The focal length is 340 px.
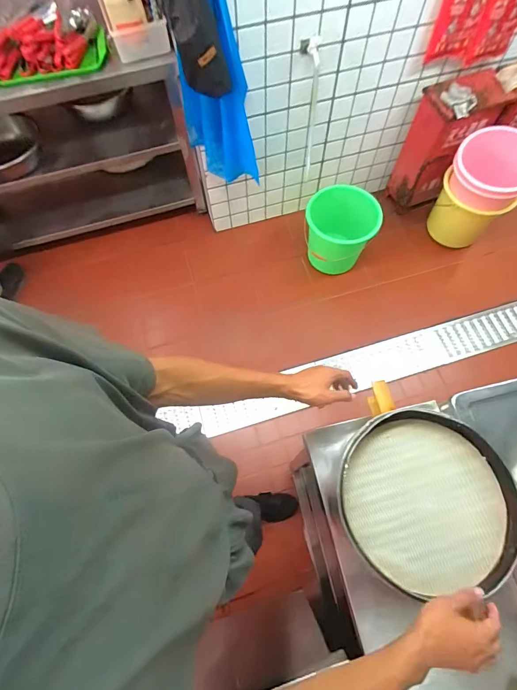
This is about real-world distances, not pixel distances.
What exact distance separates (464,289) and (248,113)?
1.384m

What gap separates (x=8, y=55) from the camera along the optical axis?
1127mm

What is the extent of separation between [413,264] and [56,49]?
169.0cm

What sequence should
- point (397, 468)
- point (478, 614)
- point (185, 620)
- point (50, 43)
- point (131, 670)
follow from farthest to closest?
point (50, 43) > point (397, 468) > point (478, 614) > point (185, 620) > point (131, 670)

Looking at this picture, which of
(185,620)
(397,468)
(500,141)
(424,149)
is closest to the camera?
(185,620)

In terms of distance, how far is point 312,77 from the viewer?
1326mm

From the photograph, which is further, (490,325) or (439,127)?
(490,325)

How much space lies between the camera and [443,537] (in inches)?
22.04

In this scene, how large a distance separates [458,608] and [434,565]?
8.3 centimetres

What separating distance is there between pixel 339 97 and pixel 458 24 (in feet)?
1.535

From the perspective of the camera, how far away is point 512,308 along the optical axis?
172.4 centimetres

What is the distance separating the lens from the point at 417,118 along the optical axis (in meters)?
1.624

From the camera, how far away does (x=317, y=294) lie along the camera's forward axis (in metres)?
1.811

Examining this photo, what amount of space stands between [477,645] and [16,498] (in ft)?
1.855

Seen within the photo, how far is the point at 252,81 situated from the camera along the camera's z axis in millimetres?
1284

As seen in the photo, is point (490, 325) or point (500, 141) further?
point (490, 325)

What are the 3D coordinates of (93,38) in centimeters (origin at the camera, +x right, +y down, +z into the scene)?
(-56.7, -104.9, 117.7)

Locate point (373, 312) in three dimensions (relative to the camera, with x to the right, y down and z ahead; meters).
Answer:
(0.606, -0.174, 1.814)

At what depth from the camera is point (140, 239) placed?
6.040ft

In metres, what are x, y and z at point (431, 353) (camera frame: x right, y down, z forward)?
(0.828, 0.041, 1.640)

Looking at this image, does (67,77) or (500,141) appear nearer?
(67,77)

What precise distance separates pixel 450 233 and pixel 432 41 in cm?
78.1

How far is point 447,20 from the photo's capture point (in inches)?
49.90
